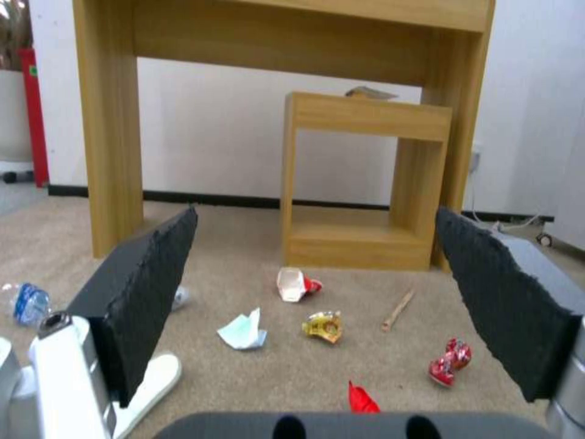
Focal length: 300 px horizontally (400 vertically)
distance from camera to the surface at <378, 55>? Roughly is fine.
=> 132 centimetres
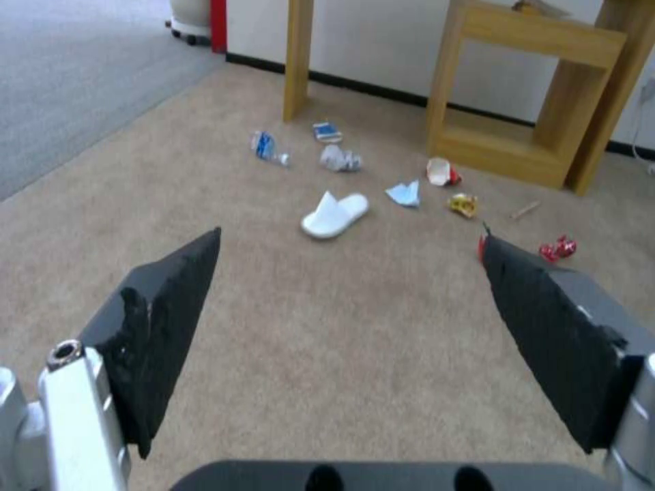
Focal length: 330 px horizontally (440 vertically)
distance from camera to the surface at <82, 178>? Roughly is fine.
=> 102 centimetres
